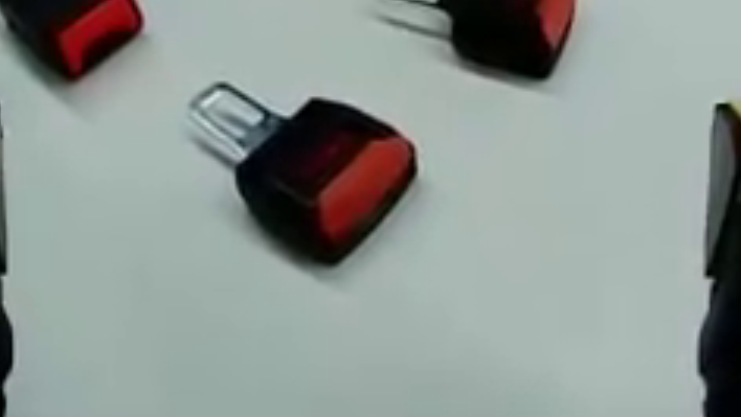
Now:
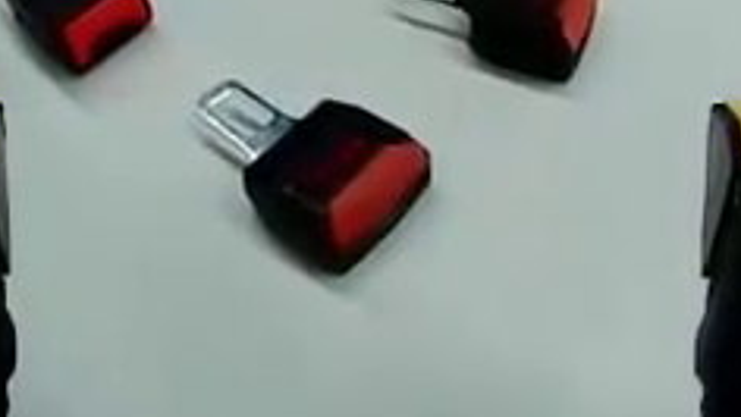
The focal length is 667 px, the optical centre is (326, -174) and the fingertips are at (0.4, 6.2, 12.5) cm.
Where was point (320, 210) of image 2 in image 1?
[309, 203]
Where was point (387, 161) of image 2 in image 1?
[374, 156]
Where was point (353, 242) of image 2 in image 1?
[342, 235]
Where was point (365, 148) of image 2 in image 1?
[353, 144]
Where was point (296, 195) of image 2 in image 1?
[286, 190]
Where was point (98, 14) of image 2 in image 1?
[91, 21]
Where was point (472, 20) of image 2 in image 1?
[453, 20]
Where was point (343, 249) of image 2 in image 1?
[333, 241]
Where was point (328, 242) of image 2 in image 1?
[317, 234]
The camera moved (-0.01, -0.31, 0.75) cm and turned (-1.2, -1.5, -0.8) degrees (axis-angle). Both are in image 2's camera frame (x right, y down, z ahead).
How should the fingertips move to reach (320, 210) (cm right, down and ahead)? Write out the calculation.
Match in image 1: (309, 203)
Lens distortion: large, but it mostly cancels out here
Corrected for the turn = (309, 203) rotated by (1.2, 1.5, 0.8) degrees = (321, 184)
Parallax in y = 184 - 210 = -26 px
Pixels from centre = 184 - (-174) = 358 px
Depth = (focal length * move down - pixels from centre * move ahead) / parallax = (667 * (-0.31) - 358 * 0.75) / (-26) = (-206.77 - 268.5) / (-26) = -475.27 / (-26) = 18.3 cm
Right of the camera ~ -0.2 cm
Down from the camera ~ 12.0 cm
From the fingertips = (right, down, depth) - fingertips = (-0.2, 12.0, 18.3) - (0.4, 6.2, 12.5) = (-0.6, 5.8, 5.8) cm
Between the fingers? no
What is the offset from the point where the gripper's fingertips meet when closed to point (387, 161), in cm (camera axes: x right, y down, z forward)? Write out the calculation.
Match in image 1: (374, 156)
Lens distortion: large, but it mostly cancels out here
Corrected for the turn = (374, 156) rotated by (1.2, 1.5, 0.8) degrees = (387, 140)
Parallax in y = 140 - 161 = -21 px
Pixels from centre = 140 - (-174) = 314 px
Depth = (focal length * move down - pixels from centre * move ahead) / parallax = (667 * (-0.31) - 314 * 0.75) / (-21) = (-206.77 - 235.5) / (-21) = -442.27 / (-21) = 21.1 cm
Right of the camera ~ 2.1 cm
Down from the camera ~ 11.7 cm
From the fingertips = (right, down, depth) - fingertips = (2.1, 11.7, 21.1) - (0.4, 6.2, 12.5) = (1.7, 5.5, 8.6) cm
Between the fingers? no
